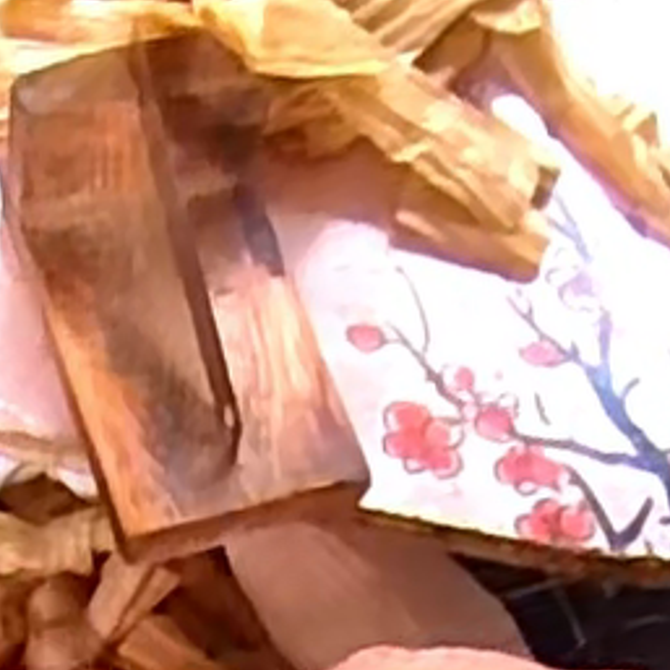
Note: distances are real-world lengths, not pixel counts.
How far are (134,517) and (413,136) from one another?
134 mm

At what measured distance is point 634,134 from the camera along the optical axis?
1.514 ft

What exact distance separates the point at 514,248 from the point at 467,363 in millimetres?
37

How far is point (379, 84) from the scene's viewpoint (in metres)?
0.437

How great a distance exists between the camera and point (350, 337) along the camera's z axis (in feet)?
1.386

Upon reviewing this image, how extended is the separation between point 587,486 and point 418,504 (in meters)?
0.043

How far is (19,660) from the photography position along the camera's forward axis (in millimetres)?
465

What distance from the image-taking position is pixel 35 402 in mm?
394

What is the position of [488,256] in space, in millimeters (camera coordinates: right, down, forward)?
(40, -20, 439)

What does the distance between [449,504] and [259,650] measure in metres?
0.108

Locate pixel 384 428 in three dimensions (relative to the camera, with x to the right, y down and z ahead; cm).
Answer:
(1.2, 2.3, 41.0)

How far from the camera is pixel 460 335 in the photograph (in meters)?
0.429

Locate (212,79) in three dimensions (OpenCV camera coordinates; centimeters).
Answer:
(-2.9, -5.9, 38.7)

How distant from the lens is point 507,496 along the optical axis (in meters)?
0.406

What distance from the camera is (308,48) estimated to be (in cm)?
40.7

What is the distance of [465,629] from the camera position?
46.4 centimetres

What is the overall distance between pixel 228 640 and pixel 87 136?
172 mm
